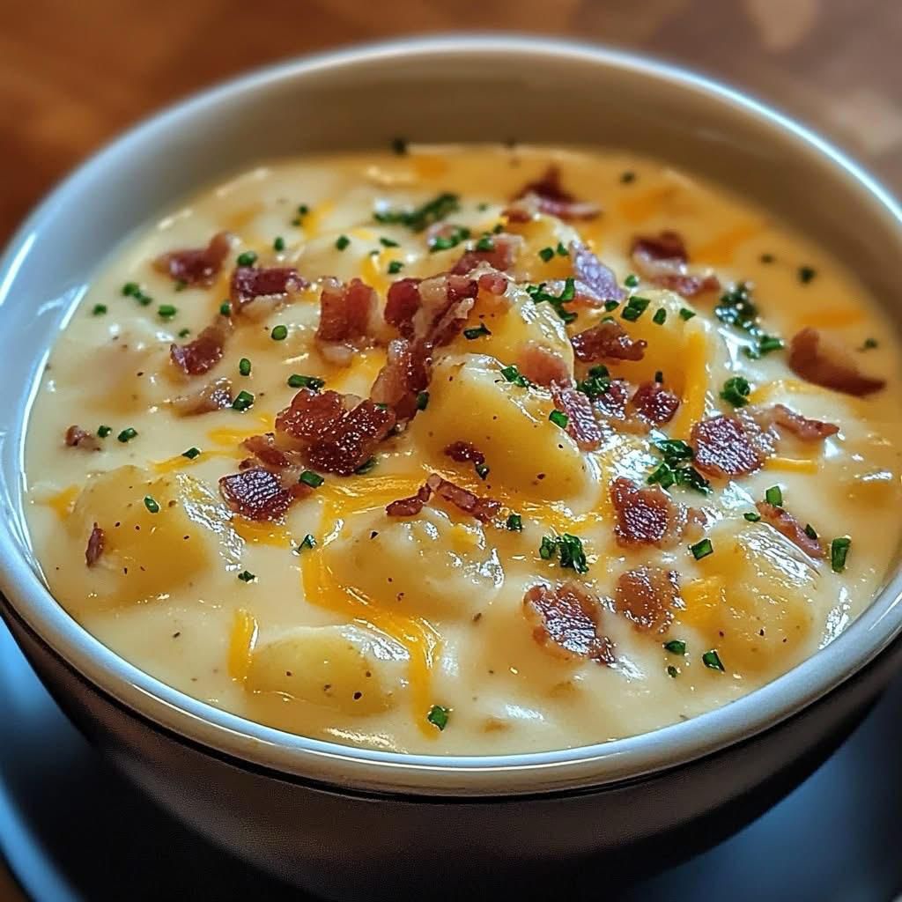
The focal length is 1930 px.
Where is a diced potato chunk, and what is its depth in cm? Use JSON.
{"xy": [501, 428], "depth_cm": 27.4}
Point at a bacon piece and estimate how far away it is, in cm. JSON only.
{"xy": [335, 428], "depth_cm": 28.0}
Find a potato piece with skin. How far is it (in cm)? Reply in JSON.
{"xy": [145, 536], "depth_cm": 26.8}
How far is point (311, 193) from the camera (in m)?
0.351
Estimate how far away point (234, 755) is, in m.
0.235
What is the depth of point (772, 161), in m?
0.334
